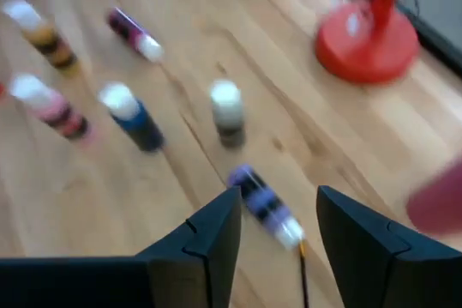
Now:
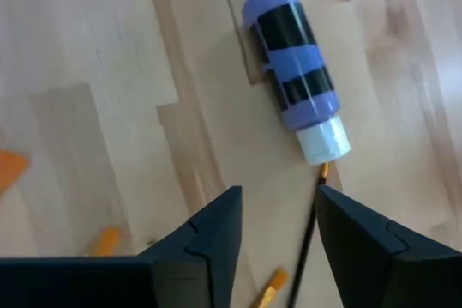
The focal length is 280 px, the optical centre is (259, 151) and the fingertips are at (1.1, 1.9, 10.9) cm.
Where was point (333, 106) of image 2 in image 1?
[286, 214]
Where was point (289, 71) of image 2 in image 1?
[257, 205]
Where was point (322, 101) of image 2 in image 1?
[279, 214]
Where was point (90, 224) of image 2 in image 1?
out of view
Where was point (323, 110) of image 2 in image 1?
[281, 218]
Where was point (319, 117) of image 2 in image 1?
[281, 223]
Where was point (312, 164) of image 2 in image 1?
[289, 249]
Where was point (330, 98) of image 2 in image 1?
[283, 210]
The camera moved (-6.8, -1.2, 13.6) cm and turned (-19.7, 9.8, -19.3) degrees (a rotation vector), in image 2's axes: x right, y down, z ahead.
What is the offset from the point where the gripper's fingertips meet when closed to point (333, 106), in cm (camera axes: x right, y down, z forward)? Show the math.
Same point in image 1: (286, 214)
Lens distortion: small
Corrected for the turn = (286, 214) rotated by (19.7, -9.8, 19.3) degrees = (232, 115)
Parallax in x = 232 - 333 = -101 px
Pixels from centre = 232 - 259 = -27 px
Depth = (focal length · move right - pixels from centre · move ahead) / parallax = (280 · (-6.8) - (-27) · 13.6) / (-101) = (-1904 - (-367.2)) / (-101) = -1536.8 / (-101) = 15.2 cm
Right of the camera = (x - centre x) · depth / focal length = (333 - 259) · 15.2 / 280 = 4.0 cm
Down from the camera = (y - centre y) · depth / focal length = (106 - 151) · 15.2 / 280 = -2.4 cm
Offset = (right, down, depth) - fingertips = (4.0, -2.4, 15.2) - (1.1, 1.9, 10.9) = (2.9, -4.3, 4.3) cm
If I closed now, would that point be between the fingertips? no
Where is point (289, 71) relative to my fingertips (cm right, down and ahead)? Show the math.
Same point in image 1: (257, 205)
Lens distortion: small
Corrected for the turn = (257, 205) rotated by (19.7, -9.8, 19.3) degrees = (207, 97)
Parallax in x = 207 - 289 = -82 px
Pixels from centre = 207 - 259 = -52 px
Depth = (focal length · move right - pixels from centre · move ahead) / parallax = (280 · (-6.8) - (-52) · 13.6) / (-82) = (-1904 - (-707.2)) / (-82) = -1196.8 / (-82) = 14.6 cm
Right of the camera = (x - centre x) · depth / focal length = (289 - 259) · 14.6 / 280 = 1.6 cm
Down from the camera = (y - centre y) · depth / focal length = (71 - 151) · 14.6 / 280 = -4.2 cm
Offset = (right, down, depth) - fingertips = (1.6, -4.2, 14.6) - (1.1, 1.9, 10.9) = (0.5, -6.1, 3.7) cm
If I closed now, would that point be between the fingertips? no
